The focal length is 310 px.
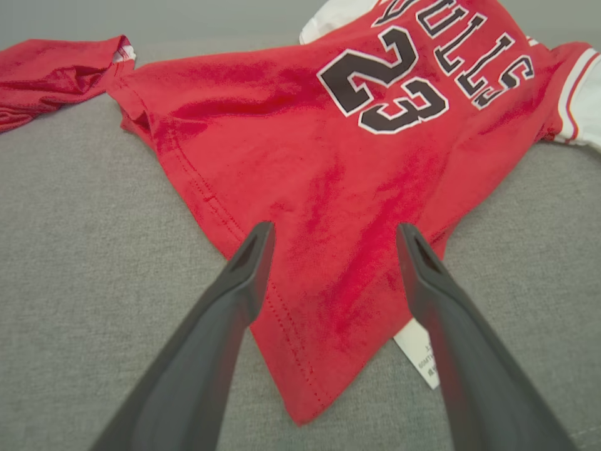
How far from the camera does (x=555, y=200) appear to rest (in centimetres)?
18.9

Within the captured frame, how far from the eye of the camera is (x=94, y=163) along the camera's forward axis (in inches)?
9.30

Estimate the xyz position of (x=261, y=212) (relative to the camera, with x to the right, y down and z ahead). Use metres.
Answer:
(-0.024, -0.009, 0.192)

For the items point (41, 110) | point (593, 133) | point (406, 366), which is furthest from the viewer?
point (41, 110)

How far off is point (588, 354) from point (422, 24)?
0.26 metres

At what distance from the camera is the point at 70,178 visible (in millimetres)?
229

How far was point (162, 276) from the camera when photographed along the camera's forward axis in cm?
17.8

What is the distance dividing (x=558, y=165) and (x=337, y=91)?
178 mm

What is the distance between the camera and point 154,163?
0.23 metres

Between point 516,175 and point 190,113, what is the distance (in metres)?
0.25

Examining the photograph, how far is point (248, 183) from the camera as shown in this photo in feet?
0.68

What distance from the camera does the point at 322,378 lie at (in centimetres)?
14.7

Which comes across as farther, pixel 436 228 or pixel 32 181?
pixel 32 181

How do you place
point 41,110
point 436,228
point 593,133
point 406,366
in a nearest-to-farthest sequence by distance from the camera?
point 406,366 → point 436,228 → point 593,133 → point 41,110

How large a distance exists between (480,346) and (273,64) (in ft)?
0.79

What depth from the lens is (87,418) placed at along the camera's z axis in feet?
0.48

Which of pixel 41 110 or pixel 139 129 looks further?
pixel 41 110

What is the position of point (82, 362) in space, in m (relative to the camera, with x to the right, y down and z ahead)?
(-0.107, 0.068, 0.157)

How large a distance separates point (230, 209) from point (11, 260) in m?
0.13

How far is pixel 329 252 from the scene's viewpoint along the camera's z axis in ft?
0.58

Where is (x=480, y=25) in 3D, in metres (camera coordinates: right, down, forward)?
(0.158, -0.177, 0.245)

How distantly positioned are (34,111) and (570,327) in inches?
17.50

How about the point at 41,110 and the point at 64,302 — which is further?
the point at 41,110
